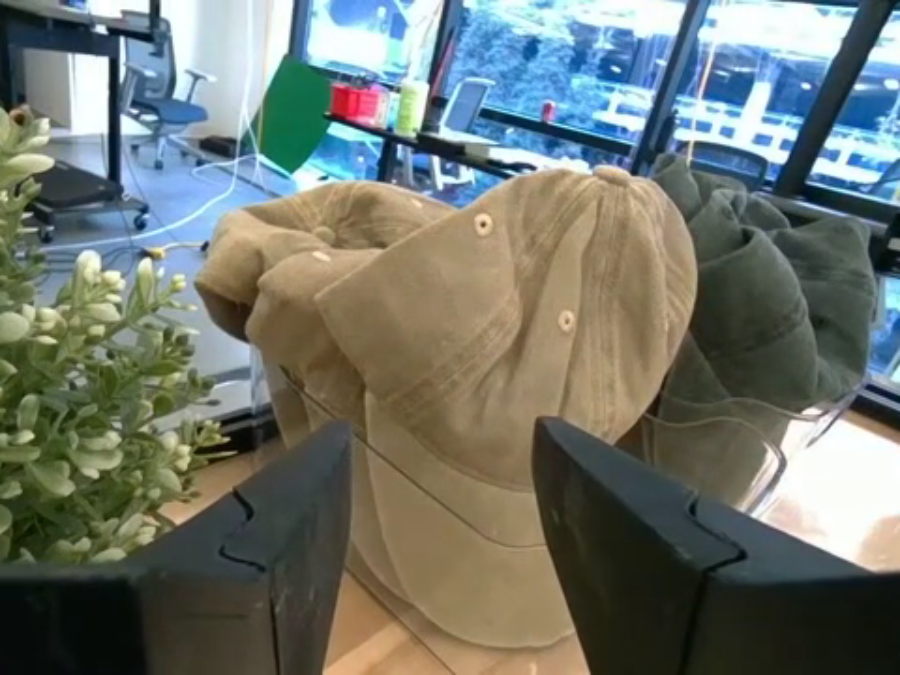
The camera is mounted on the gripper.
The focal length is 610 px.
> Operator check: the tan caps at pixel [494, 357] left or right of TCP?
right
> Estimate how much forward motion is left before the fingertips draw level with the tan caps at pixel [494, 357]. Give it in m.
roughly 0.116 m
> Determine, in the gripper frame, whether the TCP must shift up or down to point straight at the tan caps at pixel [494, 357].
down
